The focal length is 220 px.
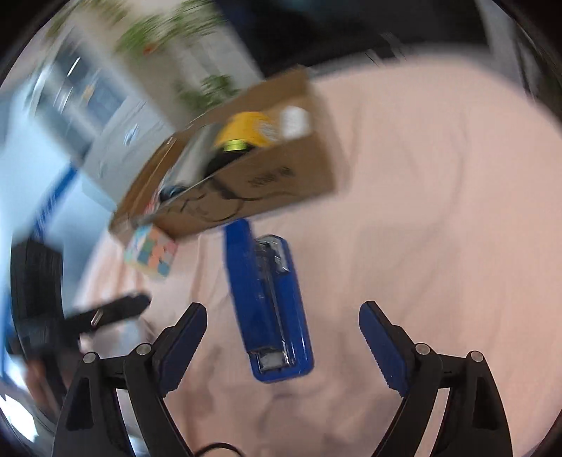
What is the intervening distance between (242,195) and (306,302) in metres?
0.145

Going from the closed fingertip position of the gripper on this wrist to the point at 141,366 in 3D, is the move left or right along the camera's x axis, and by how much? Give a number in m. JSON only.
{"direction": "left", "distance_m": 0.050}

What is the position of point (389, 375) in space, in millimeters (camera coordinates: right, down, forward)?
(43, 53, 67)

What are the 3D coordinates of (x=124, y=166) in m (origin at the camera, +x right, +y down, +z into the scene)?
(-0.884, -0.437, 0.944)

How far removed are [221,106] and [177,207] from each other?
0.356m

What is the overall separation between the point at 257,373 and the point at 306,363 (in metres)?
0.040

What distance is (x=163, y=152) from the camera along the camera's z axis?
0.515 meters

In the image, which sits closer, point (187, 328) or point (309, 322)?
point (187, 328)

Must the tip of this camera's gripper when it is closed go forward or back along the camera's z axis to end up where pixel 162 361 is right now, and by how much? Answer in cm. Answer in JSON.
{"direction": "back", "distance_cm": 6.8}

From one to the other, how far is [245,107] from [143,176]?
0.318 metres

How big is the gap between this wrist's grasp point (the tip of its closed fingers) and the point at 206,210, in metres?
0.185

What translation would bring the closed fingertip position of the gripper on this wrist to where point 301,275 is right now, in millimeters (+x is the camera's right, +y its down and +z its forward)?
(16, -10, 47)

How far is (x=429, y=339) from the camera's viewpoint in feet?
0.335

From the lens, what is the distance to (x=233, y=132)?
0.729 ft

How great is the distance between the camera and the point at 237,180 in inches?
8.89

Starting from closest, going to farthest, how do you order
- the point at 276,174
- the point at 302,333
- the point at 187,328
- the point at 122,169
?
the point at 187,328, the point at 302,333, the point at 276,174, the point at 122,169

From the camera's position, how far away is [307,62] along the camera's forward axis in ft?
1.993

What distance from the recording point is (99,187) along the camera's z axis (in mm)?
1068

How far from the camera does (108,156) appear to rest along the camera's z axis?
0.876 metres

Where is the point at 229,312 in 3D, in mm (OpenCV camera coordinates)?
(-48, 65, 193)

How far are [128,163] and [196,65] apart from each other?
2.141 ft

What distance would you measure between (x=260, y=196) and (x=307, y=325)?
5.99 inches

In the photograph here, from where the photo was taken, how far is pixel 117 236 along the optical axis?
32.8 centimetres

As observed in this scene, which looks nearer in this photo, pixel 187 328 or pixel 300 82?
pixel 187 328

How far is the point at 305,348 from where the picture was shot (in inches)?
5.42

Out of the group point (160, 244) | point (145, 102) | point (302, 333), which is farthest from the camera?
point (145, 102)

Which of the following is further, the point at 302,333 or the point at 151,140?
the point at 151,140
